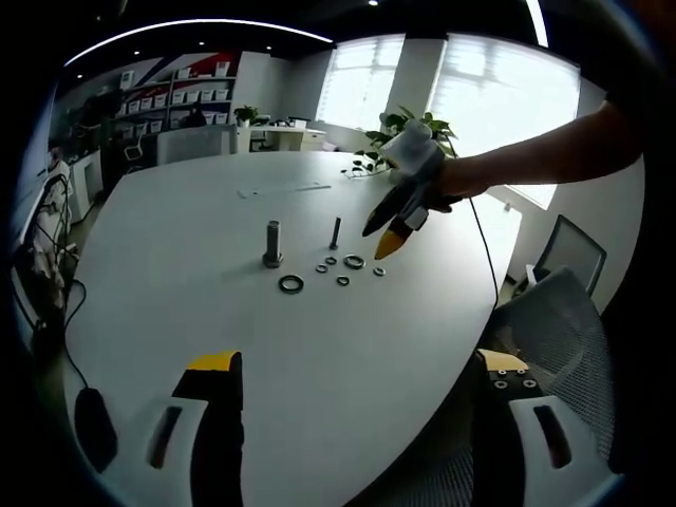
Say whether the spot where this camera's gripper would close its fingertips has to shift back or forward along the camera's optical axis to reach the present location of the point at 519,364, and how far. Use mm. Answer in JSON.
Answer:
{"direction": "back", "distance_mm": 37}

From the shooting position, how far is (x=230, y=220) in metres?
0.414

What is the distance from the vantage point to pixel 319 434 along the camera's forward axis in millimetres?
154

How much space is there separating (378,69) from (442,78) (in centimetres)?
116.2

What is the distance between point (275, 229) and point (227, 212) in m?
0.227

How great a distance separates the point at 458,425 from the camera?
17.2 centimetres

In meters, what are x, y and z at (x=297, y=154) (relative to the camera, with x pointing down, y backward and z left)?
(-0.565, -1.111, 0.292)

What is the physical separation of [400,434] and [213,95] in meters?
5.130

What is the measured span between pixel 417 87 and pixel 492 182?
3026 millimetres

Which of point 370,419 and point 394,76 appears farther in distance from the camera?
point 394,76

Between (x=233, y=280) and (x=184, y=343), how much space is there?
0.397 ft

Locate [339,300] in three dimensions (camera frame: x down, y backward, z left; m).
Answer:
(0.058, -0.304, 0.015)

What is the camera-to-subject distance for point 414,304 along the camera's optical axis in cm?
32.8

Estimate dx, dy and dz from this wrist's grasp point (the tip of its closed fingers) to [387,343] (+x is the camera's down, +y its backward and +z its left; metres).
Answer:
(0.046, -0.143, -0.041)

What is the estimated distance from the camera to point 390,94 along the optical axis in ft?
8.409

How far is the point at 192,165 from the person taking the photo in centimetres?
71.0

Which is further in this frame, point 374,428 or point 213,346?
point 213,346

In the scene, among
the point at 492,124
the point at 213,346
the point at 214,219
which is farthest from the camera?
the point at 492,124

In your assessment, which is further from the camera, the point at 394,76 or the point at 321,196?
the point at 394,76

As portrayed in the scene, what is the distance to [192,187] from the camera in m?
0.523

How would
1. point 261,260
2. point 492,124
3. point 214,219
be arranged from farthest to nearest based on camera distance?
point 492,124 > point 214,219 > point 261,260

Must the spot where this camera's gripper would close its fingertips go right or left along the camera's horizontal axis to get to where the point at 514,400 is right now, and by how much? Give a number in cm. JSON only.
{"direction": "right", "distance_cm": 5.9}

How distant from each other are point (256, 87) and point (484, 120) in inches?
173.14

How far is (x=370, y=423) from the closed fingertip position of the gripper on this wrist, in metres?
0.115

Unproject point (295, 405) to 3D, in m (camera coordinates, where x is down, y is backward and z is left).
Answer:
(0.138, -0.174, 0.052)

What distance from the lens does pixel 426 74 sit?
2.094 m

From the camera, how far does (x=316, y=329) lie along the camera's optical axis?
0.256 m
